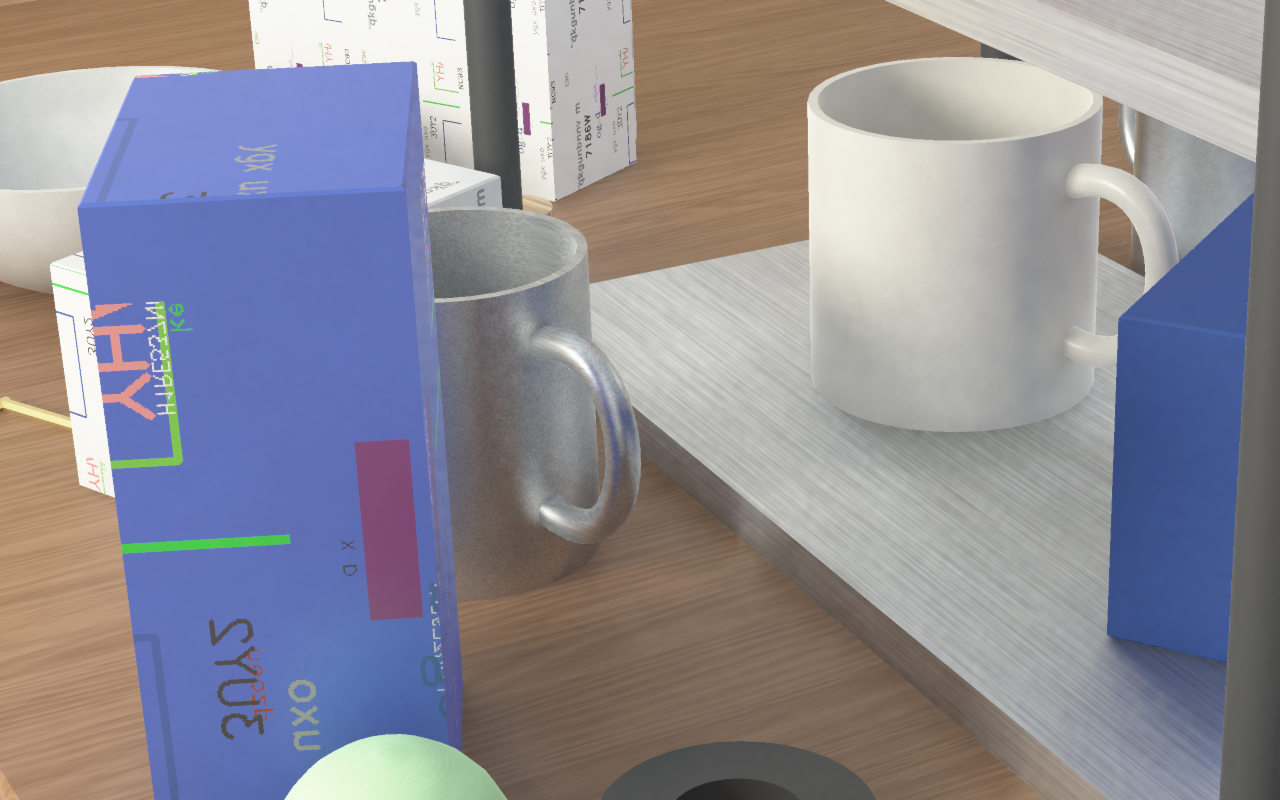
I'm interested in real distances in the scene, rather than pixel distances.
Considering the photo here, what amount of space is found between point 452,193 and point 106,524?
15.4 centimetres

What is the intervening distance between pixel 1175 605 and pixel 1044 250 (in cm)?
15.7

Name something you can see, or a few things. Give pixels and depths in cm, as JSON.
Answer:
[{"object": "box", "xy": [274, 419], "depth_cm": 57.8}]

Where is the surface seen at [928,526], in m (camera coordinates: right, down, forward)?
(0.083, 0.037, 0.761)

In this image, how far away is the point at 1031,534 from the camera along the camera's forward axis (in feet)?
2.47

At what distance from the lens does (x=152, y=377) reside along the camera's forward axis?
1.879 ft

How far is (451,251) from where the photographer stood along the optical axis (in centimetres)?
80.0

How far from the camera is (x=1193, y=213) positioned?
0.93 metres

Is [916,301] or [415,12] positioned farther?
[415,12]

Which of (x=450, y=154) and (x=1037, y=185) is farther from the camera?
(x=450, y=154)

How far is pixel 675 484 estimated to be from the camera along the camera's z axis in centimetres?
82.9

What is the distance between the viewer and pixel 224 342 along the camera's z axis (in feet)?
1.87

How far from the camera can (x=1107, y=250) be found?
1.00 metres

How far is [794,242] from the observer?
3.367 ft

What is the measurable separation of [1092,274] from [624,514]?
0.19m

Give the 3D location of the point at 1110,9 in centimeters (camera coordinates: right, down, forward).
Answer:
(10.3, -8.5, 57.4)

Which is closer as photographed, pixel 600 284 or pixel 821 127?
pixel 821 127

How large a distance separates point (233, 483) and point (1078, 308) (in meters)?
0.33
